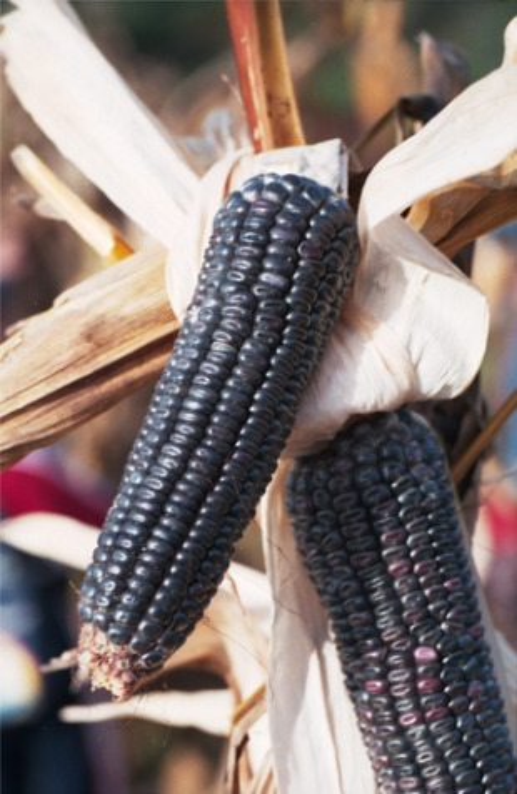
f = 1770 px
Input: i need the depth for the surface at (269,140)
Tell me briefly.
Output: Looks like 62.8 cm.
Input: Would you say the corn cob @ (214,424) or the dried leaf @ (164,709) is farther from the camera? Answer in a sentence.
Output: The more distant is the dried leaf.
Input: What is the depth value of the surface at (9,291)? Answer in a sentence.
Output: The depth is 88.2 cm.
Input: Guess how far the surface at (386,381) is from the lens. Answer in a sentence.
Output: Its depth is about 55.5 cm.
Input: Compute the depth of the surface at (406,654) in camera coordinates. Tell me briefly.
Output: About 55.1 cm.
